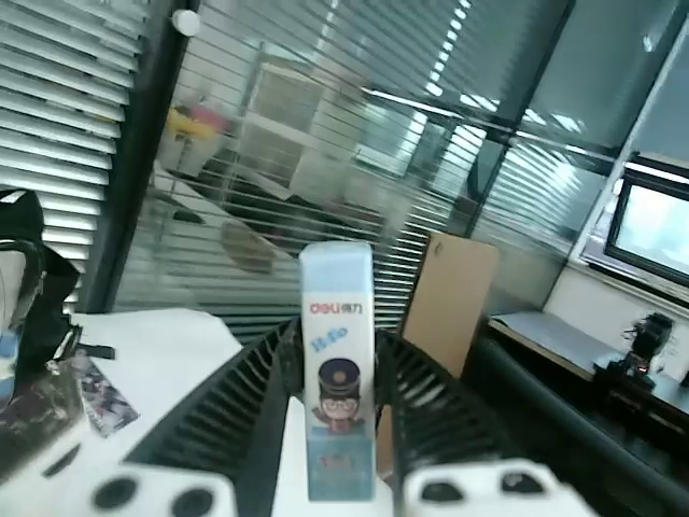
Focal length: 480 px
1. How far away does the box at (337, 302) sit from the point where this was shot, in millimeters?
I'd estimate 122 millimeters.
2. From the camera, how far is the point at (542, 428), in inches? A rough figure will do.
That's 21 inches.
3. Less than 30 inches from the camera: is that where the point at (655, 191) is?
No.
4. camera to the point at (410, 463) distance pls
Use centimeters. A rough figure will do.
It's roughly 8 centimeters from the lens.
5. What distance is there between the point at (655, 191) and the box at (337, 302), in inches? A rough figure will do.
~73 inches
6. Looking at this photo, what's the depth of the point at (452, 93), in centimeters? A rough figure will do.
Roughly 101 centimeters.
